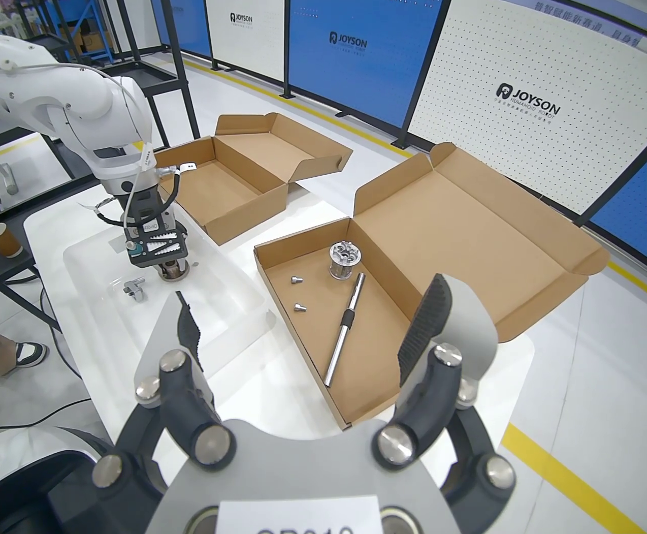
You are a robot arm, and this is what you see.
What is the distance between the surface at x=136, y=360 and the bushing at x=173, y=273, measured point to point? No need to be exact.
Answer:
15 centimeters.
What is the distance between the surface at x=233, y=96 and the surface at x=558, y=427, measured point to point? No need to be exact.
Answer:
324 centimeters.
What is the distance between the surface at x=388, y=176 and the surface at x=441, y=171, measured point to point? No need to be exact.
Answer:
12 centimeters.
What is the distance between the surface at x=74, y=454 and the surface at x=371, y=286, measured point to point? No need to be exact.
Answer:
73 centimeters.
Depth reading at the bushing at x=173, y=273? No need to be exact.
Answer:
43 centimeters.
Find how much deeper the surface at x=74, y=454 is than the surface at x=136, y=360 in this image. No need to be exact.
Answer:
12 centimeters.
Compute the depth difference, the surface at x=558, y=427 minus the surface at x=388, y=176. No need to be exact.
Answer:
38 centimeters.
